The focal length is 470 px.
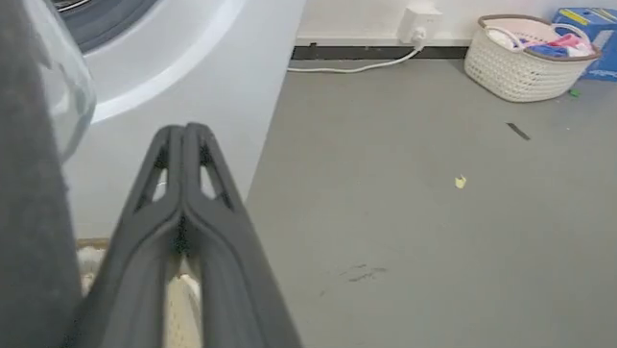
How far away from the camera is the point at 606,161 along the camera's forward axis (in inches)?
49.50

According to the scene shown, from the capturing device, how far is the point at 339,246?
0.814 metres

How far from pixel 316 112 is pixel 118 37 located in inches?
26.49

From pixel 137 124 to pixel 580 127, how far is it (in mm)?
1214

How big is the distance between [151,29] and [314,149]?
56.0 centimetres

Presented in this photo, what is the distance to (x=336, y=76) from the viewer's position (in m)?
1.235

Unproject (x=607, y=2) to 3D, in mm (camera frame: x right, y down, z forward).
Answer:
(910, -532, 1598)

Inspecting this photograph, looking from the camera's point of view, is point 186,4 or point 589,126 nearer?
point 186,4

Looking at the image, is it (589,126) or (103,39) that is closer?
(103,39)

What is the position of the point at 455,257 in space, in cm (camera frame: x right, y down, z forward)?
(23.5, 13.4, 87.8)

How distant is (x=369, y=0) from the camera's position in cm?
121.8

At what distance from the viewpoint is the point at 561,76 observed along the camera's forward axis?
1.416m

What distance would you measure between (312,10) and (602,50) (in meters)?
0.935

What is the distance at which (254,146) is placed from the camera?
0.616 m

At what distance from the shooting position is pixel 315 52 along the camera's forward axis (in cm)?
125.2

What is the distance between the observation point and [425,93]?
128.6cm

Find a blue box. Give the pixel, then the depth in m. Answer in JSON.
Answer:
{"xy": [606, 33], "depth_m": 1.521}

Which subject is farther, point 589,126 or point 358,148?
point 589,126
